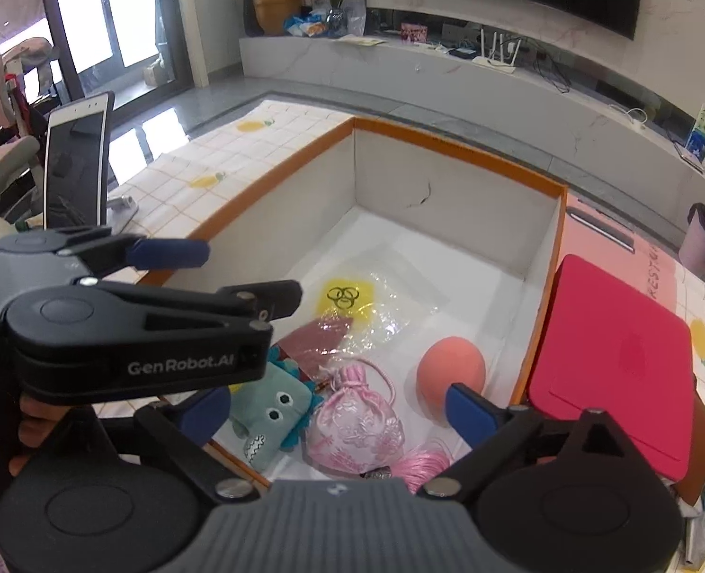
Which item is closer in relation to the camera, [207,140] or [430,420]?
[430,420]

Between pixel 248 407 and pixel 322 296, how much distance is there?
124 millimetres

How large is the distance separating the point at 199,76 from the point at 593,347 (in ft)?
8.685

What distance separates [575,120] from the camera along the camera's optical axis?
1168 millimetres

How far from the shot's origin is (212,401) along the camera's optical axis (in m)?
0.105

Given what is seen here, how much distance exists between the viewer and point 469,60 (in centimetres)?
130.9

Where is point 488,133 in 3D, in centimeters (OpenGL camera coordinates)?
(62.6, 70.4, -143.6)

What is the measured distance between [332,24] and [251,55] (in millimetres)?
659

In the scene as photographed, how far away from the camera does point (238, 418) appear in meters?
0.218

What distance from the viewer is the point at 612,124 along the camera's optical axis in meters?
1.059

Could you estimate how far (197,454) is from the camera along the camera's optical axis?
6.5 cm

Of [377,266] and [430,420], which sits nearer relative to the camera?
[430,420]

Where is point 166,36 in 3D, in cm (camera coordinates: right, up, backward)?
(-122.3, 171.1, -170.3)

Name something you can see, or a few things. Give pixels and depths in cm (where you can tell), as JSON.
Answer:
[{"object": "box", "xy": [541, 247]}, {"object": "peach ball", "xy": [449, 366], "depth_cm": 23.0}, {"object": "clear plastic bag", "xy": [369, 309]}, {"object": "pink pouch", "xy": [354, 425], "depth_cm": 21.1}, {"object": "teal plush toy", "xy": [269, 416], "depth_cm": 21.2}]

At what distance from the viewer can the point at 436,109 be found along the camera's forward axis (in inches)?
61.21

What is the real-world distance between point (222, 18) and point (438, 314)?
8.489 feet

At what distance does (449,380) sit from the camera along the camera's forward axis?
0.746 feet

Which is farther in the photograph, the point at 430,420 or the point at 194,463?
the point at 430,420
